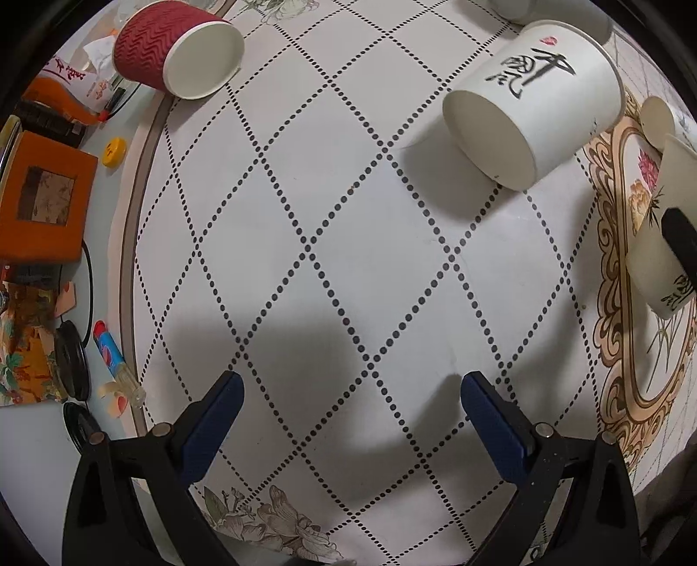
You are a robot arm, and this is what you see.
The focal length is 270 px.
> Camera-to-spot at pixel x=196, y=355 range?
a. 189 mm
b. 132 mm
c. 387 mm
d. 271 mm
b
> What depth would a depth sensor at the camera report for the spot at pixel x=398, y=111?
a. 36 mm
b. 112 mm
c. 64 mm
b
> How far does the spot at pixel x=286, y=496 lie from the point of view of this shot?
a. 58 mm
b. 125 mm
b
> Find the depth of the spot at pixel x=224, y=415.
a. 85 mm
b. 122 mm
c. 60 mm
a
